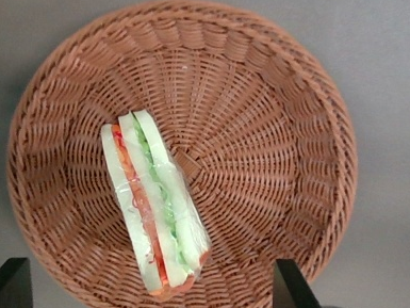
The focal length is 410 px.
Right or left: which way to slide the gripper toward the basket at 290,84? Tell me briefly.
Answer: Right for the basket at 290,84.
How far ahead of the fingertips, along the approach axis, is the basket at 290,84? Answer in centimetres. Tell me briefly.
Answer: 19.2 cm ahead.
